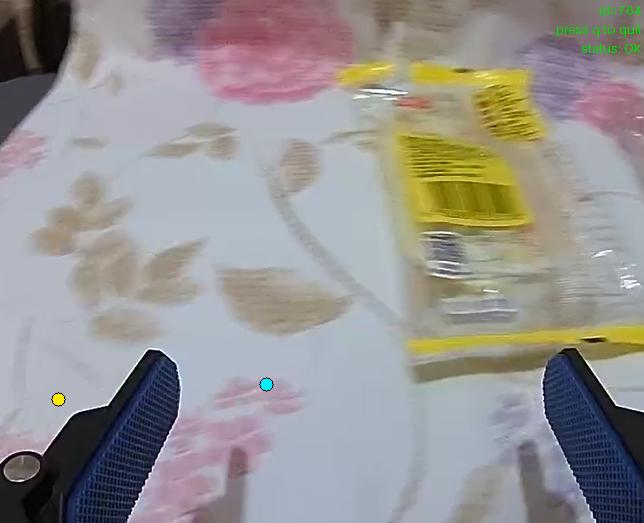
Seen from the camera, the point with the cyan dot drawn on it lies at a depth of 182 millimeters.
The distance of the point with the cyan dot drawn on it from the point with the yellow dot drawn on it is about 80 millimeters.
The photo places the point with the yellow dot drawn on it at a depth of 179 millimeters.
